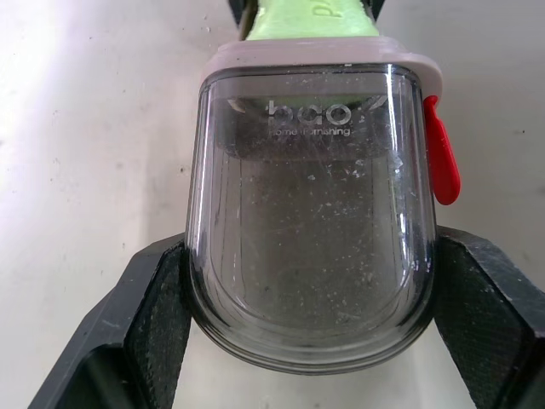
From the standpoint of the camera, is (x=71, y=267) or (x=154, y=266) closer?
(x=154, y=266)

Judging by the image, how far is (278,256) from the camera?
0.272 ft

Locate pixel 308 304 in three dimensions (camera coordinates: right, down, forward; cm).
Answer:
(0.7, 2.3, 8.0)

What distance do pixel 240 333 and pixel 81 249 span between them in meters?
0.094

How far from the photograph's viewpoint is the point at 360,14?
0.356 feet

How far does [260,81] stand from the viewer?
0.091m

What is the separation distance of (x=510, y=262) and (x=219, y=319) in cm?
6.5

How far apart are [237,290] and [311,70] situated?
0.200ft

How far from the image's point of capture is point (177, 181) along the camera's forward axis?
0.147 m

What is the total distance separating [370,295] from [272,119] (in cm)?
5.0

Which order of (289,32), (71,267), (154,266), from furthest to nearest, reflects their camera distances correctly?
(71,267), (289,32), (154,266)

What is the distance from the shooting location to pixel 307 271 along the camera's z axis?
0.082 metres

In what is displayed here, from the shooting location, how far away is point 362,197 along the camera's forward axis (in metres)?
0.083

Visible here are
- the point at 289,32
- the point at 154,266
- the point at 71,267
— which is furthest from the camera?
the point at 71,267

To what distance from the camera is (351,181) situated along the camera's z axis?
0.084 m

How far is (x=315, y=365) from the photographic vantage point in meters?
0.079

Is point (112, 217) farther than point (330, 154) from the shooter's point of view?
Yes

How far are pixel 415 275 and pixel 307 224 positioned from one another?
0.028 meters

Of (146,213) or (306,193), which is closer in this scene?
(306,193)

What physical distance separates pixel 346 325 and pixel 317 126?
50mm

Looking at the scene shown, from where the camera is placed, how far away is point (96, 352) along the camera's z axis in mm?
56

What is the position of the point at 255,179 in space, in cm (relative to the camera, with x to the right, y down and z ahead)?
(-0.6, -0.7, 8.7)

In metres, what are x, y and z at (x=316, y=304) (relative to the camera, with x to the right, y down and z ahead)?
(0.009, 0.023, 0.080)
